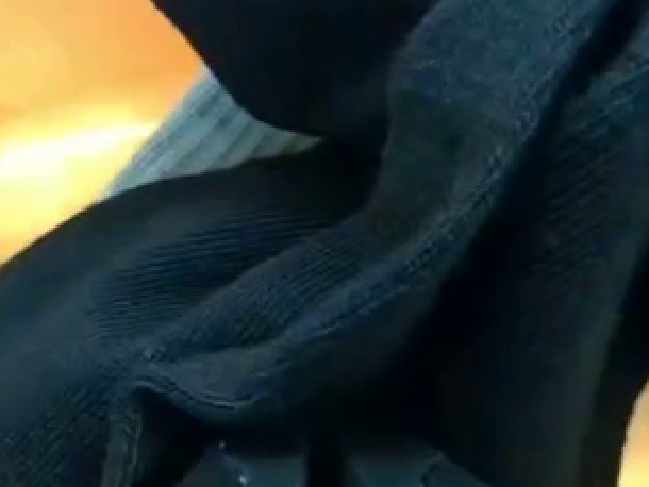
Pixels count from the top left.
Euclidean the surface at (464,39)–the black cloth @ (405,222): 20 mm
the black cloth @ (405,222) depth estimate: 79 mm
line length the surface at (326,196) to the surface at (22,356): 49 mm
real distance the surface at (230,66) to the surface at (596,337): 61 mm
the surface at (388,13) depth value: 89 mm
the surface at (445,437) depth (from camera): 86 mm
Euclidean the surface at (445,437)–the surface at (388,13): 53 mm
